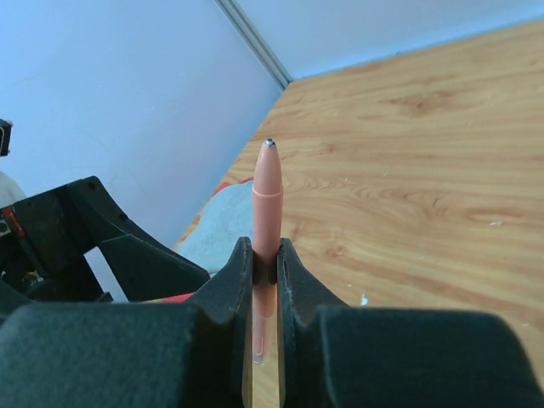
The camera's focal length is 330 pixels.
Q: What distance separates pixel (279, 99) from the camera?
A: 876 millimetres.
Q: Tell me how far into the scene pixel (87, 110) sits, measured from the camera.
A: 655 millimetres.
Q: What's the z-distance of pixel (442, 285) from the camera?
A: 334 millimetres.
